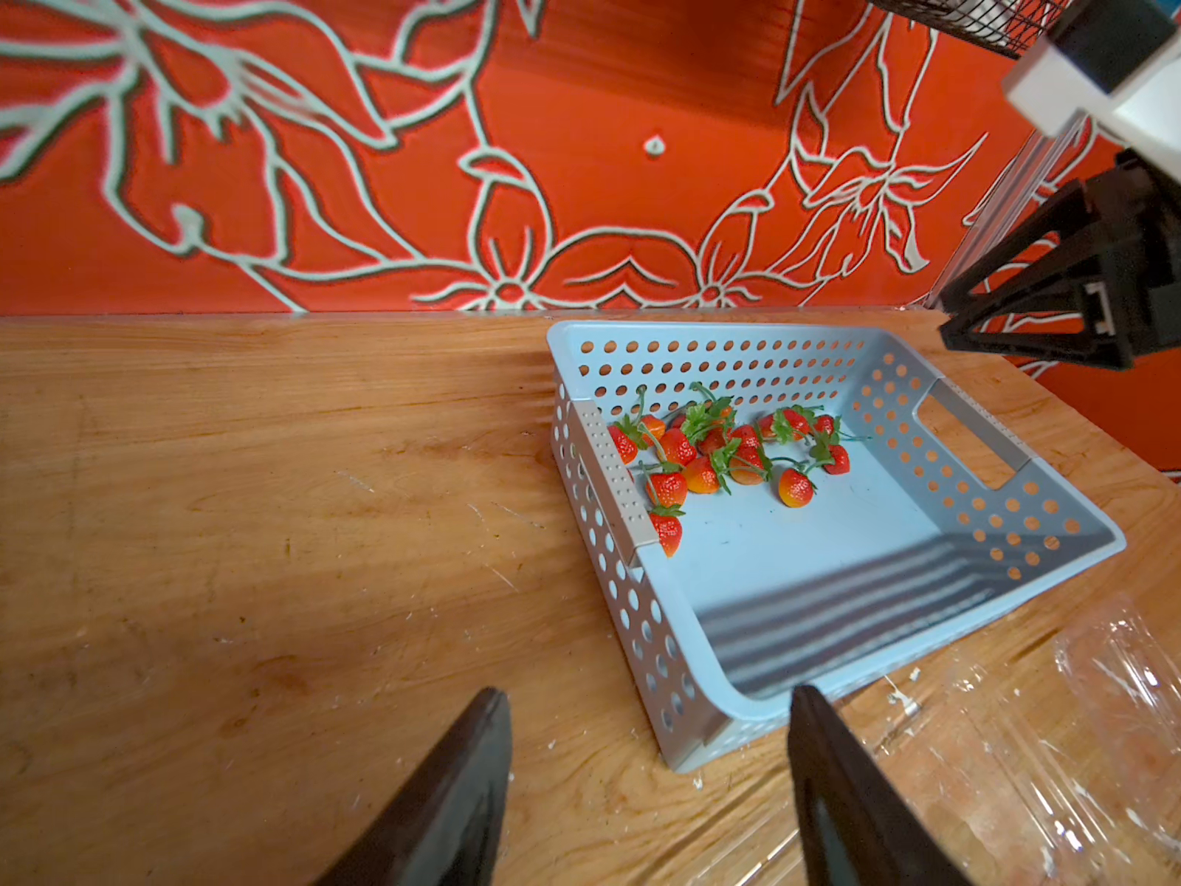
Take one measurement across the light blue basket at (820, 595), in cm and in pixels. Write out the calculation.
Physical size ≈ 21.5 cm
Edges: (737, 324), (902, 665)
Apparent size = √((902 - 737)² + (665 - 324)²) = 379 px
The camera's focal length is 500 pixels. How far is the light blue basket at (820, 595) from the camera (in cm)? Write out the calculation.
Distance from the camera = focal length × physical size / apparent size = 500 × 21.5 / 379 = 28.4 cm
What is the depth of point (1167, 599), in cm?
39.2
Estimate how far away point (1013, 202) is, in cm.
68.6
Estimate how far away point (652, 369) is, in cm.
32.5
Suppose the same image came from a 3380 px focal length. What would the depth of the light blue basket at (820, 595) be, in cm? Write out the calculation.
Distance from the camera = focal length × physical size / apparent size = 3380 × 21.5 / 379 = 191.7 cm
